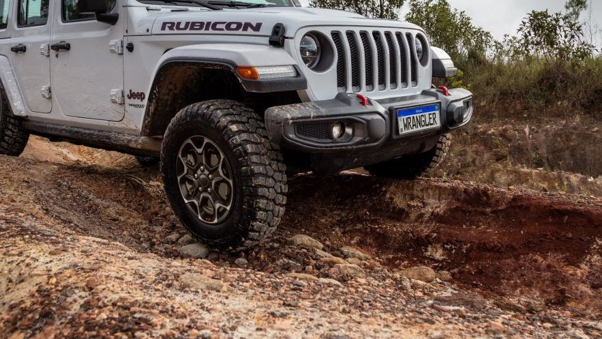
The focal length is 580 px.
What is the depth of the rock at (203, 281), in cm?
237.7
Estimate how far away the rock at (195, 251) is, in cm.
340.0
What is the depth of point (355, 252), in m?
3.58
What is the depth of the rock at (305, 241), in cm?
358.2
